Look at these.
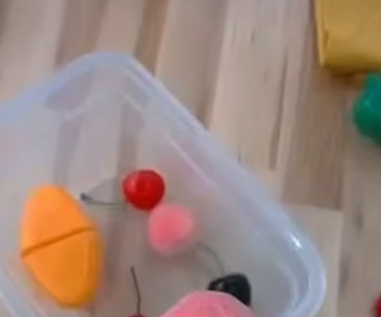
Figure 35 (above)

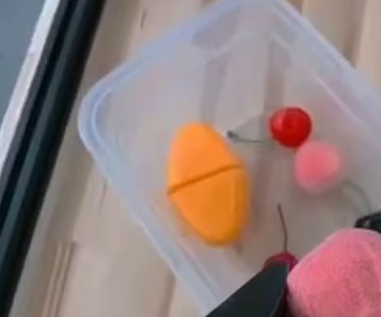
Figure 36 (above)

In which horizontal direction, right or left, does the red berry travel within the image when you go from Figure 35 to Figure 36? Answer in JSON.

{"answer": "right"}

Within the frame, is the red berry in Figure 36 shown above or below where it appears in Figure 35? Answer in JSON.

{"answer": "above"}

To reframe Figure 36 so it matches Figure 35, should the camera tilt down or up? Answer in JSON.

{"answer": "up"}

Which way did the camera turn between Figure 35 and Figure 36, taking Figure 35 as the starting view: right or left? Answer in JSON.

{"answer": "left"}

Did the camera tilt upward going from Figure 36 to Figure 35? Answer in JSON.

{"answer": "yes"}

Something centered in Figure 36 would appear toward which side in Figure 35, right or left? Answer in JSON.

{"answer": "left"}

